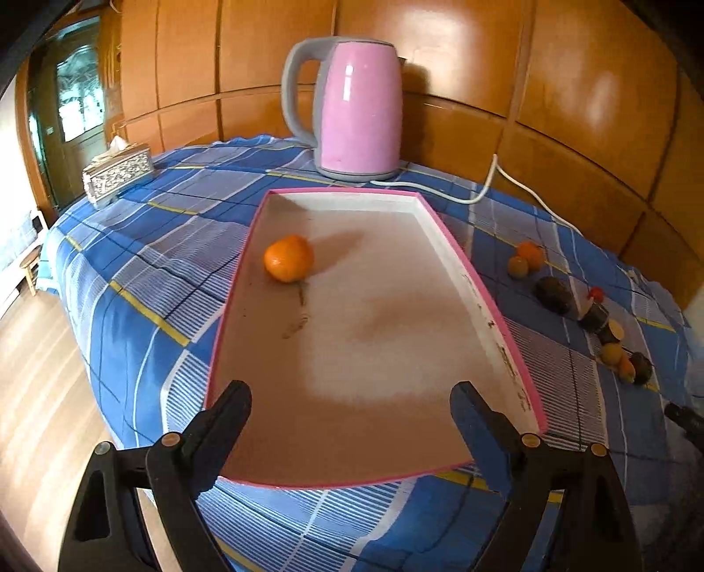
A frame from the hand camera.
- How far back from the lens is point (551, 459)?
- 5.4 cm or so.
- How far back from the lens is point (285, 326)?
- 19.3 cm or so.
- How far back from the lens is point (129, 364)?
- 17.7 cm or so.
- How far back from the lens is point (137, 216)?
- 33.1 cm or so.
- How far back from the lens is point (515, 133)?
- 38.3 cm or so.
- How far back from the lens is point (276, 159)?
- 48.3 cm or so.
